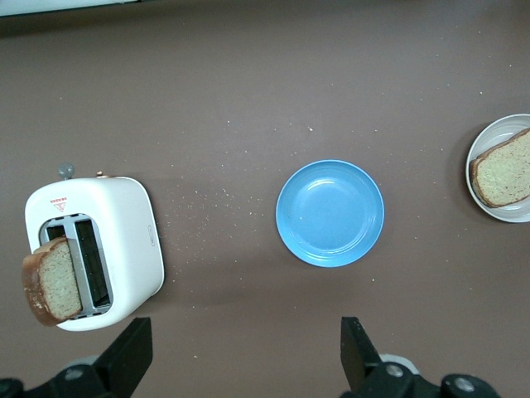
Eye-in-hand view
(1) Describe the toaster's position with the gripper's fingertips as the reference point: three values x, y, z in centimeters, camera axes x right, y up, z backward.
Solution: [-22.3, 4.3, -29.0]
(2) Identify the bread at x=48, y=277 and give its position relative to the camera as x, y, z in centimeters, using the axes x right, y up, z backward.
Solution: [-28.2, -9.6, -40.8]
